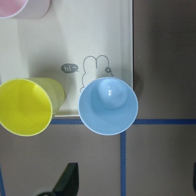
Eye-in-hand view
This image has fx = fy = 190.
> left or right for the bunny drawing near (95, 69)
left
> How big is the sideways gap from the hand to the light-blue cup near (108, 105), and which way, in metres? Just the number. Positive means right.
-0.038
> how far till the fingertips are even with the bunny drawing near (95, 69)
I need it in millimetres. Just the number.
162
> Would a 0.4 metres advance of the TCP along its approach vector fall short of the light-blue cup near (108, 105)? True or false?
False.
